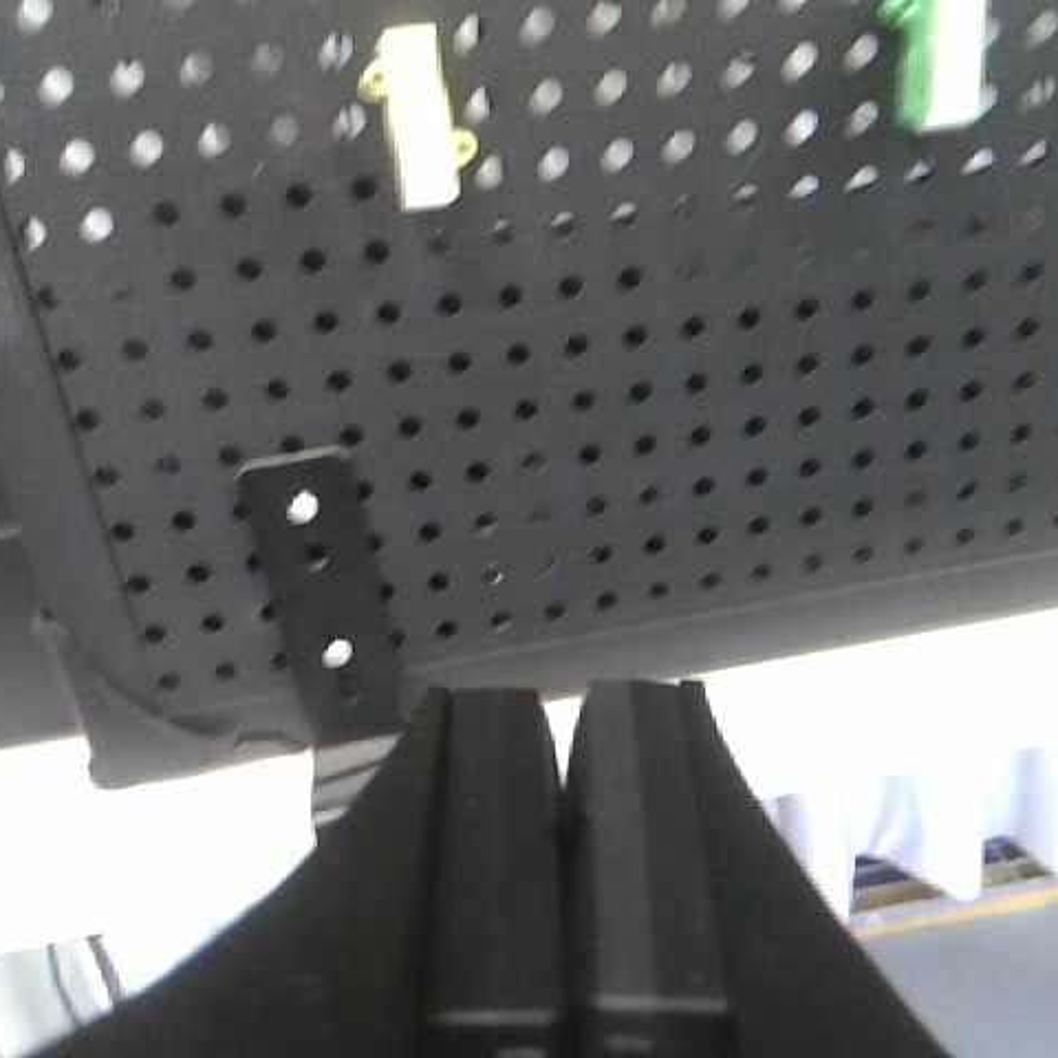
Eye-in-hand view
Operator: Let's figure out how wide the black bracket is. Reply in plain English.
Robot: The black bracket has a width of 0.03 m.
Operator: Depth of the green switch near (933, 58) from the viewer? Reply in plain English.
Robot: In this image, the depth of the green switch near (933, 58) is roughly 0.26 m.
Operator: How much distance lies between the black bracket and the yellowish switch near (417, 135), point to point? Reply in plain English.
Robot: The real-world distance between the black bracket and the yellowish switch near (417, 135) is approximately 0.13 m.
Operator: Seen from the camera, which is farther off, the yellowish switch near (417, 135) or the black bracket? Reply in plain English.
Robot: Between the yellowish switch near (417, 135) and the black bracket, the more distant from the lens is the black bracket.
